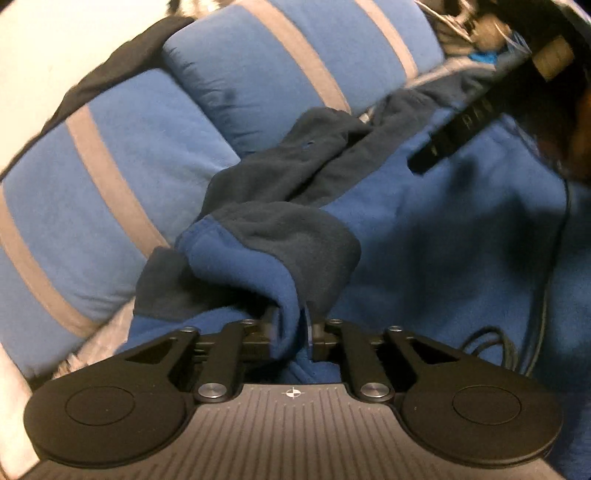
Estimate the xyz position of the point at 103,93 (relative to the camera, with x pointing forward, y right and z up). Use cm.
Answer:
(30.0, -30.7, 24.0)

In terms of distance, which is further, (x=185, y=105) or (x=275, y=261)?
(x=185, y=105)

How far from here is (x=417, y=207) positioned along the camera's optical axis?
22.4 cm

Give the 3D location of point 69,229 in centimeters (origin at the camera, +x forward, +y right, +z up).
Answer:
(28.6, -32.4, 2.2)

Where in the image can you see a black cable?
(545, 302)

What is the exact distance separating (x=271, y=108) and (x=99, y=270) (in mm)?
349

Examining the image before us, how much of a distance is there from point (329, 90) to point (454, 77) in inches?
9.31

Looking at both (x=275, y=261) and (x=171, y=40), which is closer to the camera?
(x=275, y=261)

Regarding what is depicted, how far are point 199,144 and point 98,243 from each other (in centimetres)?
20.5

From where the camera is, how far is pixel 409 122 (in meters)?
0.321

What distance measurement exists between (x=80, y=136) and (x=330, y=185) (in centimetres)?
37.3

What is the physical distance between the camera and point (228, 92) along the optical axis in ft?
1.152

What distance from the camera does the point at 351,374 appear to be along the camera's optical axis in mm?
65

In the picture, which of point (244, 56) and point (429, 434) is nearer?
point (429, 434)

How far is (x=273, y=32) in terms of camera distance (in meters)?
0.343

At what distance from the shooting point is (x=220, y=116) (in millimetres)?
368

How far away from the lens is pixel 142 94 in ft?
1.059

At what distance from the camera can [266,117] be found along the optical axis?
37.2cm
